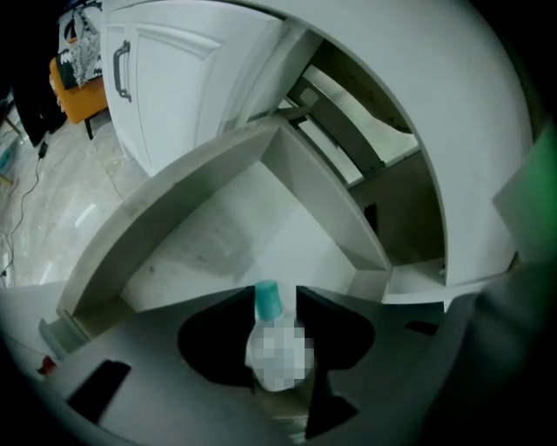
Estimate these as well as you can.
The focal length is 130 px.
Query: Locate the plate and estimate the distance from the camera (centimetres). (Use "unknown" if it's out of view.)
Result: unknown
Query: camera to point (171,270) distance pls
Use centimetres.
Result: approximately 9.5 centimeters
Query: How far is point (218,107) from where the picture was taken, in centimetres?
Result: approximately 8.2 centimeters
Query: How far away does the open drawer at (261,217) sit from the point where this was shot, in centimetres? (Use "unknown" if it's out of view.)
Result: approximately 14.2 centimeters
